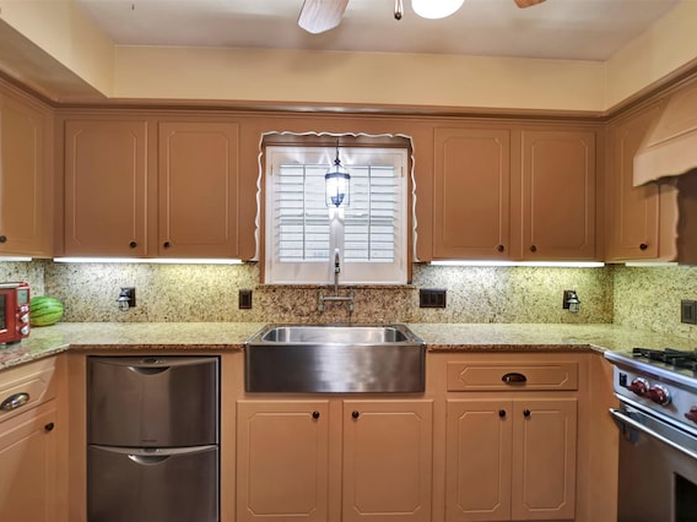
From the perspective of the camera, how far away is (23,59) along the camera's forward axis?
1691mm

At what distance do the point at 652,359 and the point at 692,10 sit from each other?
1590mm

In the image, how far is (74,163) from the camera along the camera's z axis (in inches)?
80.6

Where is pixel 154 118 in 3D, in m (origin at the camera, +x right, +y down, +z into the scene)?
(-1.09, -0.80, 2.05)

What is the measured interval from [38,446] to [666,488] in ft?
8.30

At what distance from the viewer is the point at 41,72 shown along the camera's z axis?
180 cm

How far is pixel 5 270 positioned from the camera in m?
2.00

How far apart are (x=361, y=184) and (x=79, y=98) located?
63.9 inches

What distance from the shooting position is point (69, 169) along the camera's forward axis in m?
2.05

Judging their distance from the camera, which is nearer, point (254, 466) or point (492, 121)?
point (254, 466)

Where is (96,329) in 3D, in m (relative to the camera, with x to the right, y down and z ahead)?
(-1.41, 0.38, 2.05)

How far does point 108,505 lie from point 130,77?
2216 mm

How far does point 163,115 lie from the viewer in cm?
206

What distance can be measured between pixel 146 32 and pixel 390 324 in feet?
7.05

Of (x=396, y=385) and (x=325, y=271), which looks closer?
(x=396, y=385)

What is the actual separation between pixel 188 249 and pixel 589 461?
2.33m

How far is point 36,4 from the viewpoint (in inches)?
62.3

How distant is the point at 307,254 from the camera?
2292 millimetres

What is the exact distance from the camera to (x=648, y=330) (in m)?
2.07

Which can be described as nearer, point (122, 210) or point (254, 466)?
point (254, 466)

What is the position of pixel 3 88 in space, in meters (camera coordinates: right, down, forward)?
(-1.64, -0.82, 1.75)
